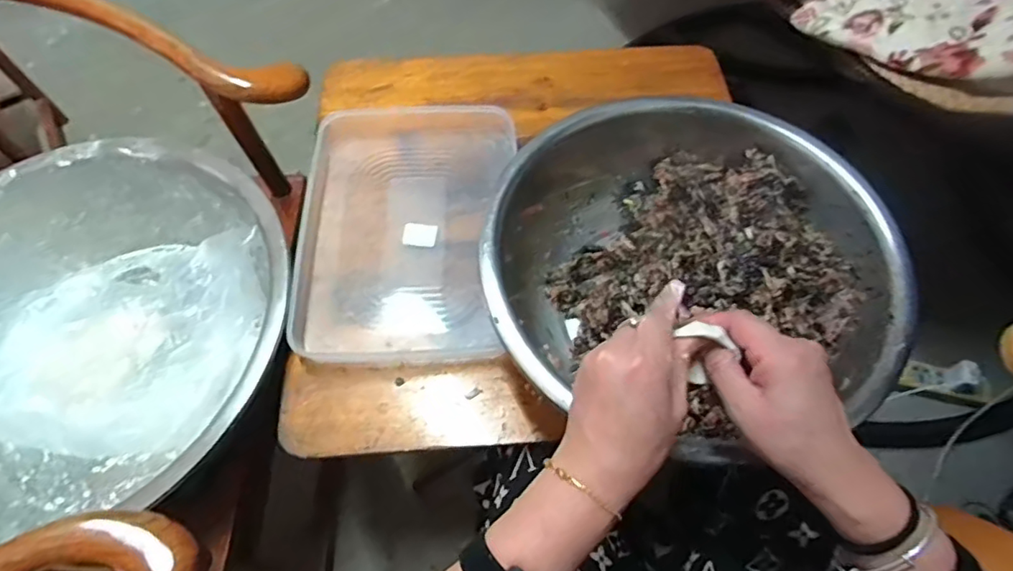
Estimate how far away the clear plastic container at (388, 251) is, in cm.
69.0
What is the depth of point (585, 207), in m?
0.527
